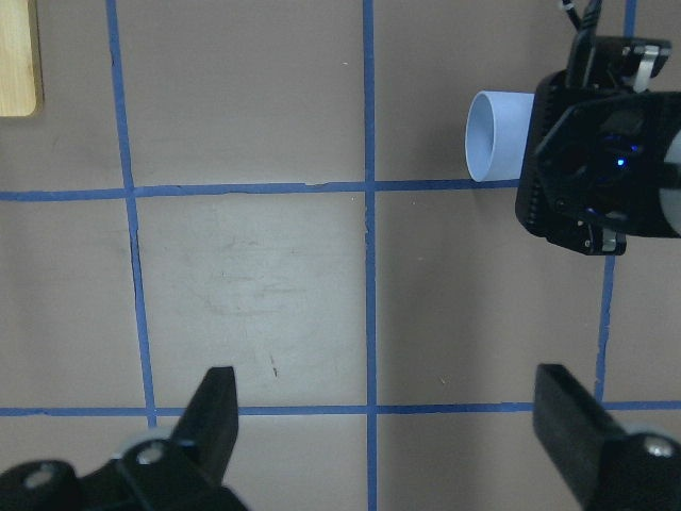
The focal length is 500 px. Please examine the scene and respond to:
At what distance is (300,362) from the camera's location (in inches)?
20.59

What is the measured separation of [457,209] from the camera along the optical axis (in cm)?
48.9

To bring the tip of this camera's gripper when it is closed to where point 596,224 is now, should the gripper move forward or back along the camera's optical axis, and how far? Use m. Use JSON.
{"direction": "forward", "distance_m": 0.068}

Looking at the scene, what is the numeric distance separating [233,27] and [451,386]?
41.7 cm

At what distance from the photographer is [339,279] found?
0.51 metres

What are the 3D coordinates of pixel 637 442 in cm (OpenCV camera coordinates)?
(5.9, 3.8, 10.1)

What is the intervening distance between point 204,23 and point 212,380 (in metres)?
0.42

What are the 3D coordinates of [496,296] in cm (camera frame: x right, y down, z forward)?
(14.9, 4.3, 50.5)

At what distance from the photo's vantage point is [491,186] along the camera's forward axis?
485 millimetres

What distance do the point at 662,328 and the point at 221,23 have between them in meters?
0.53

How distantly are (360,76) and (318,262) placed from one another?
0.18 meters

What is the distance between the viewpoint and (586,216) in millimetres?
228

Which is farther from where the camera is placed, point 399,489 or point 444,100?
point 399,489

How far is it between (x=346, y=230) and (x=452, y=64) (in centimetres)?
18.6

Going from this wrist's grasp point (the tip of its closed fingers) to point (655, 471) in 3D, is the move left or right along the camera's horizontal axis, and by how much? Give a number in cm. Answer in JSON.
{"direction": "right", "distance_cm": 4.5}

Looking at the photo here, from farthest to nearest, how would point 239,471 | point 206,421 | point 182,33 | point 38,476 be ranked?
point 239,471
point 182,33
point 206,421
point 38,476

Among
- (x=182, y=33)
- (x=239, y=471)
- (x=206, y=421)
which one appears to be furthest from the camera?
(x=239, y=471)

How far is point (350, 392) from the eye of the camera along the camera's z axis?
52.8 cm

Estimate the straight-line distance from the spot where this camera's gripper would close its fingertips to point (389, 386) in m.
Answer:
0.38

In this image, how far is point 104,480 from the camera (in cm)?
9.8

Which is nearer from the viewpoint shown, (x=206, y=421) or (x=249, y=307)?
(x=206, y=421)

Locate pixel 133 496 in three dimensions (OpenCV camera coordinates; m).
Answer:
(-0.038, 0.043, 0.087)

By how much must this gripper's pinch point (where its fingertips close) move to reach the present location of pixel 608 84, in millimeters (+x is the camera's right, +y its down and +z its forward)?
(140, -138, 132)

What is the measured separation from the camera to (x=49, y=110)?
0.48 metres

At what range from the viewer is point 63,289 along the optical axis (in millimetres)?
514

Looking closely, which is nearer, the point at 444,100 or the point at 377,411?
the point at 444,100

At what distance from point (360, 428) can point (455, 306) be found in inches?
6.63
